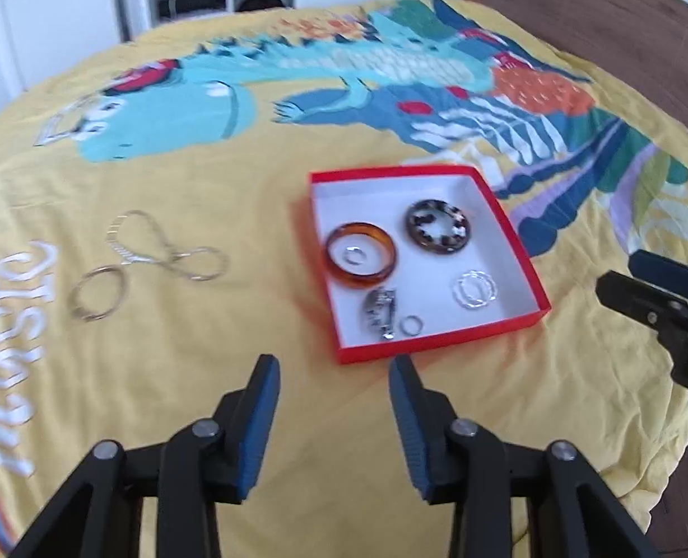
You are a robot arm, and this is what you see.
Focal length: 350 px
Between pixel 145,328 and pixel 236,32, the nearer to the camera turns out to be pixel 145,328.
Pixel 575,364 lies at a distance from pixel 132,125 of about 0.71 m.
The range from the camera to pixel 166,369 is 0.26 m.
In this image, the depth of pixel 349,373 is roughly 0.27 m.
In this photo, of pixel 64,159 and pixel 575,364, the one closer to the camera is pixel 575,364.
